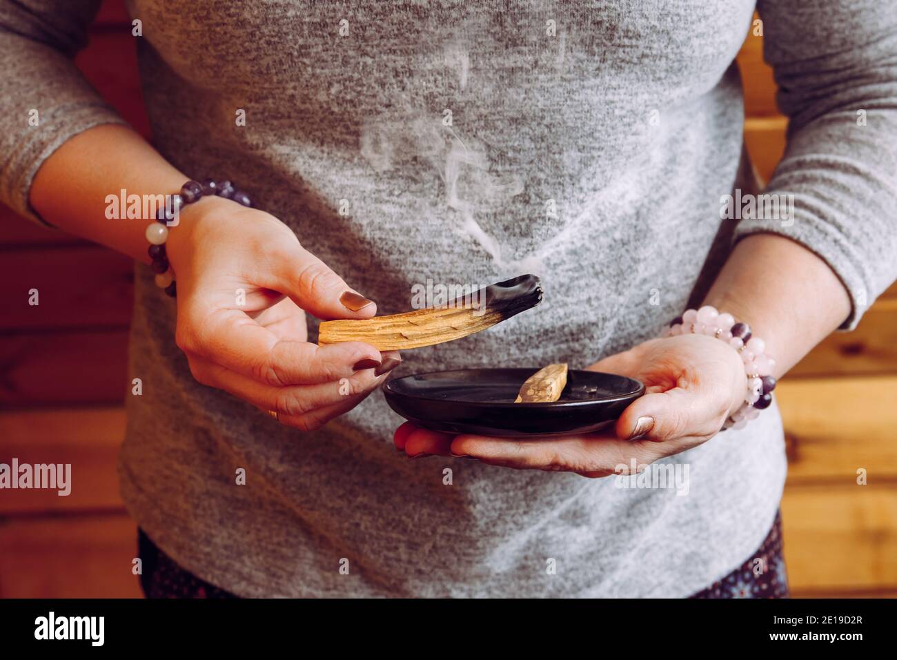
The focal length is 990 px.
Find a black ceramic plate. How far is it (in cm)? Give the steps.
Position in the image: (499, 409)
Edges: (386, 400), (642, 394)
Size in pixels = √((642 − 386)² + (400 − 394)²) = 256 px
Actual size ≈ 11.4 cm
Depth = focal length × actual size ÷ size in pixels = 990 × 11.4 ÷ 256 = 44.1 cm
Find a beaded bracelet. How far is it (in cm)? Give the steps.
Position in the image: (744, 350)
Edges: (700, 308), (768, 406)
Size in pixels = √((768 − 700)² + (406 − 308)²) = 119 px
Actual size ≈ 6.3 cm
Depth = focal length × actual size ÷ size in pixels = 990 × 6.3 ÷ 119 = 52.4 cm
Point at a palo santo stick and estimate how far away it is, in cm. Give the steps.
Position in the image: (439, 318)
Edges: (319, 343), (540, 295)
Size in pixels = √((540 − 319)² + (343 − 295)²) = 226 px
Actual size ≈ 10.9 cm
Depth = focal length × actual size ÷ size in pixels = 990 × 10.9 ÷ 226 = 47.7 cm
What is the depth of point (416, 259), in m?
0.52
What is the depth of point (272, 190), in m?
0.54
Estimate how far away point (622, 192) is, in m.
0.53
